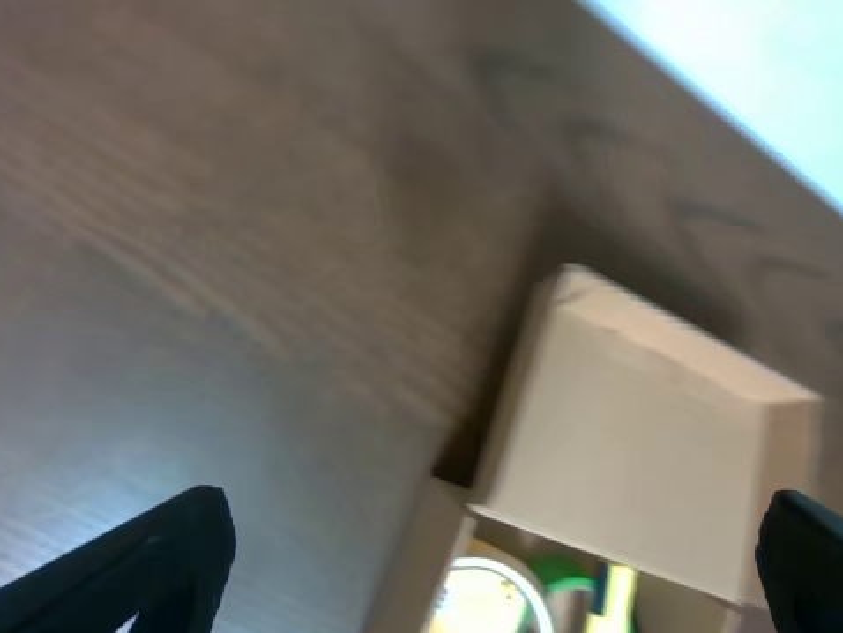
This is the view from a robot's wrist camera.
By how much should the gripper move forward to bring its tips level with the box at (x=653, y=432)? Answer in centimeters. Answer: 21.7 cm.
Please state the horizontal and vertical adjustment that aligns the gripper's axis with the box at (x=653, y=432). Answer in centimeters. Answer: Right by 10.1 cm, down by 14.7 cm.
